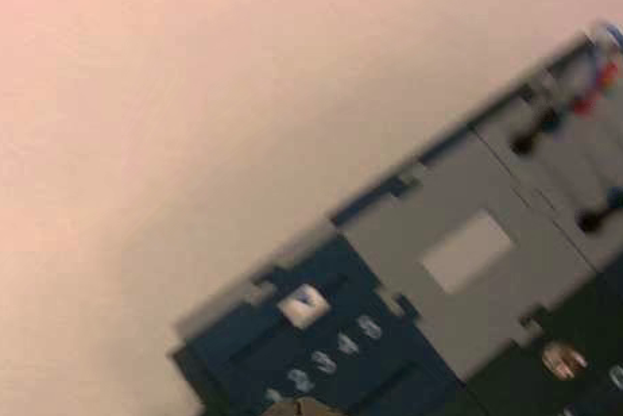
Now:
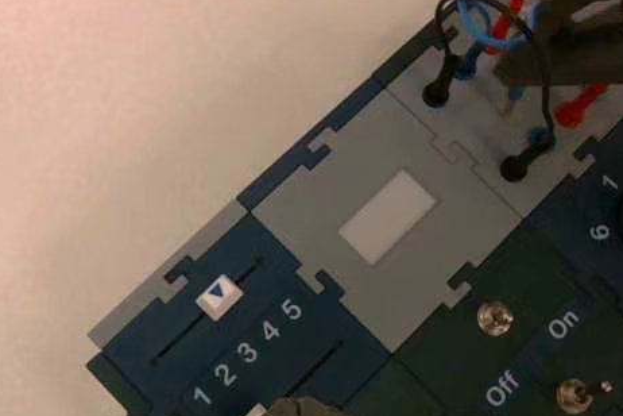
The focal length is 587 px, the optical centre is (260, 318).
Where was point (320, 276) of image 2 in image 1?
[399, 299]
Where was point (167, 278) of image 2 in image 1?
[255, 282]
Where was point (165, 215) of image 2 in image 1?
[241, 228]
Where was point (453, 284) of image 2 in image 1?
[524, 322]
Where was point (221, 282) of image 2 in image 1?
[308, 292]
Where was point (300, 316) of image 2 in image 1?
[377, 334]
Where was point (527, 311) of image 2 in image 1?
[593, 357]
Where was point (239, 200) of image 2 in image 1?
[328, 217]
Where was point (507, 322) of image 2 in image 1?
[573, 365]
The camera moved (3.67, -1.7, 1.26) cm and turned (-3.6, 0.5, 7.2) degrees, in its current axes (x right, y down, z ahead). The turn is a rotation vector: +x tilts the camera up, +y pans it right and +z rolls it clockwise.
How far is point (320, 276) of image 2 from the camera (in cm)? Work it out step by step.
Same point in image 1: (399, 299)
Lens distortion: small
With the camera's turn undone = (399, 299) rotated by (3.6, -0.5, -7.2) degrees = (388, 245)
Disparity in x = 388 - 320 = 68 px
Pixels from centre = 388 - 260 = 128 px
Depth = (focal length * move right - pixels from centre * move ahead) / disparity = (587 * 3.67 - 128 * 1.26) / 68 = (2154.29 - 161.28) / 68 = 1993.01 / 68 = 29.3 cm
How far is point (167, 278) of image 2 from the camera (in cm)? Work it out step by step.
Same point in image 1: (255, 282)
Lens distortion: small
With the camera's turn undone = (255, 282) rotated by (3.6, -0.5, -7.2) degrees = (243, 246)
Disparity in x = 243 - 167 = 76 px
Pixels from centre = 243 - 260 = -17 px
Depth = (focal length * move right - pixels from centre * move ahead) / disparity = (587 * 3.67 - (-17) * 1.26) / 76 = (2154.29 - (-21.42)) / 76 = 2175.71 / 76 = 28.6 cm
